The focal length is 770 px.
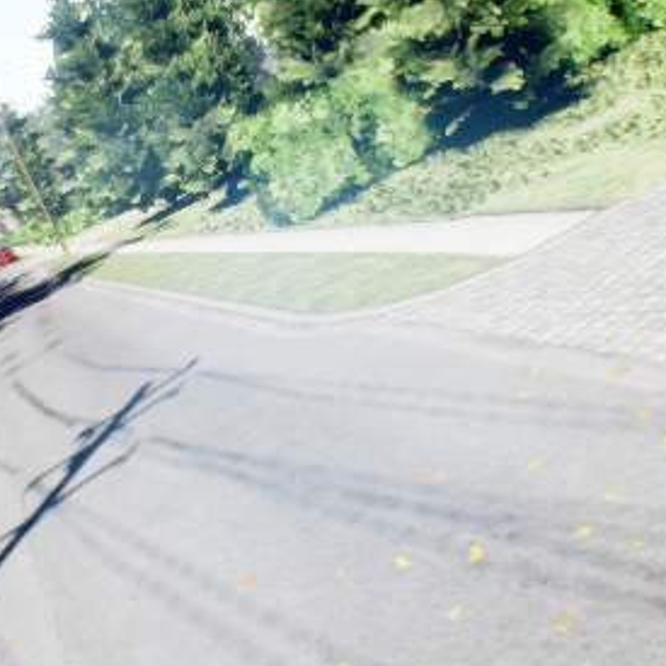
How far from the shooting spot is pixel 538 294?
28.4 ft

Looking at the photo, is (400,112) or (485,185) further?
(400,112)

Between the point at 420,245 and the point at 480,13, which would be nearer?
the point at 420,245

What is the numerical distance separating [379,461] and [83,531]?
310 centimetres

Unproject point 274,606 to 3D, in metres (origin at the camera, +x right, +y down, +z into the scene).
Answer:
(-0.45, 1.78, 5.52)

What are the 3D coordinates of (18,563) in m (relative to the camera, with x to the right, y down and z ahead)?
(-3.15, 2.26, 7.64)

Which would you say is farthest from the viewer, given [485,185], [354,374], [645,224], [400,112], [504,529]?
[400,112]

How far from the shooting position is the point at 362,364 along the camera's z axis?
8.86 m

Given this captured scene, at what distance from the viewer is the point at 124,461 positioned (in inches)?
355

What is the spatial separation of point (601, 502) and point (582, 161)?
29.9 feet

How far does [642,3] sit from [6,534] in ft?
78.8

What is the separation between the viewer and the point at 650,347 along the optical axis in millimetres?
6769

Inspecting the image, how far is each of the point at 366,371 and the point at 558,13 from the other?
40.1 ft

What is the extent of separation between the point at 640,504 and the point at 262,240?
14012 millimetres

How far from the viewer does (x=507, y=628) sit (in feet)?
15.2

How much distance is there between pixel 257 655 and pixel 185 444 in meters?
3.85

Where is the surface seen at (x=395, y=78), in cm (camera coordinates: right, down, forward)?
(143, -615, 1853)

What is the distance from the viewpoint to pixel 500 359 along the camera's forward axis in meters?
7.63

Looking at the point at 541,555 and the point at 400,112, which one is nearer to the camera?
the point at 541,555

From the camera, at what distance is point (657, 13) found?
22.9m

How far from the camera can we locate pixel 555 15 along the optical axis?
56.9ft

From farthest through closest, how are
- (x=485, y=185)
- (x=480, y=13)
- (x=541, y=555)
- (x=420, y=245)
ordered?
(x=480, y=13) → (x=485, y=185) → (x=420, y=245) → (x=541, y=555)

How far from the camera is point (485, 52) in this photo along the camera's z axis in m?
16.7
